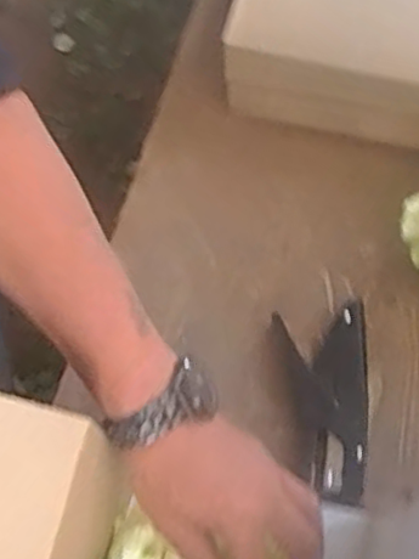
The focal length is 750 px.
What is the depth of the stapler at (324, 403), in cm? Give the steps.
Opposite edges: (336, 314), (360, 507)
True span ~ 15.0 cm
Span in pixels = sqrt((360 - 336)**2 + (507 - 314)**2) = 194 px
Depth = focal length * true span / span in pixels = 750 * 15.0 / 194 = 58.0 cm
